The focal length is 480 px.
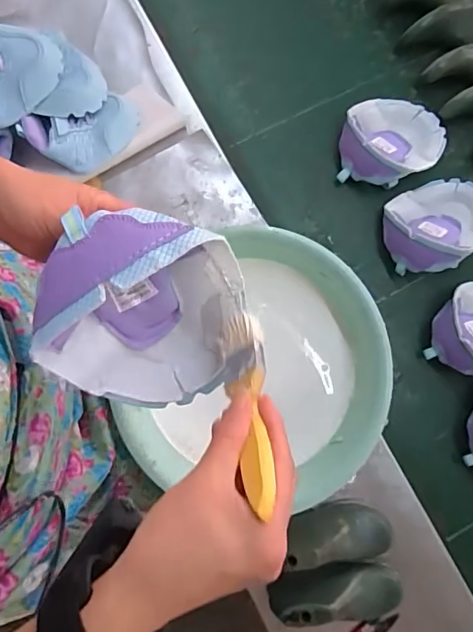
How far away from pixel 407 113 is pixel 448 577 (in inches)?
24.85

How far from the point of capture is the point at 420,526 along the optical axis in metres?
0.67

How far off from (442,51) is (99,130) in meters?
0.54

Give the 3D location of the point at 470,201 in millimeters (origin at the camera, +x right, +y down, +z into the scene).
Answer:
(336, -173, 682)

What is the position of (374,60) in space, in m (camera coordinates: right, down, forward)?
(0.219, -0.413, 0.719)

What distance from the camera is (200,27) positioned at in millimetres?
730

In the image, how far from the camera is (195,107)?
684 millimetres

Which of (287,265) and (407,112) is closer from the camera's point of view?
(287,265)

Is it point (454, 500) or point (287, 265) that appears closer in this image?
point (287, 265)

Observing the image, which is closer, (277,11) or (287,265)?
(287,265)

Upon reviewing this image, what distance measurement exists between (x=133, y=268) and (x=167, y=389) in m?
0.12

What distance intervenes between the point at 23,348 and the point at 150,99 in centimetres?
44.4

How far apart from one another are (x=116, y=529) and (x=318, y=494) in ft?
0.88

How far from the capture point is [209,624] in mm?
1261

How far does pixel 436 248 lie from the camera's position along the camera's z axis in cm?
62.8

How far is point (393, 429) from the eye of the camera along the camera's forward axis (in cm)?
68.5

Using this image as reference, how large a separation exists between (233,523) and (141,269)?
0.15 metres

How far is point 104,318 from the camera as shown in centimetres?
34.6

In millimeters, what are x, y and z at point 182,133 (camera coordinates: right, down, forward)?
(-80, -278, 681)

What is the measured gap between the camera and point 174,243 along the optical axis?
0.995ft

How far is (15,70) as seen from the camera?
1.936 ft
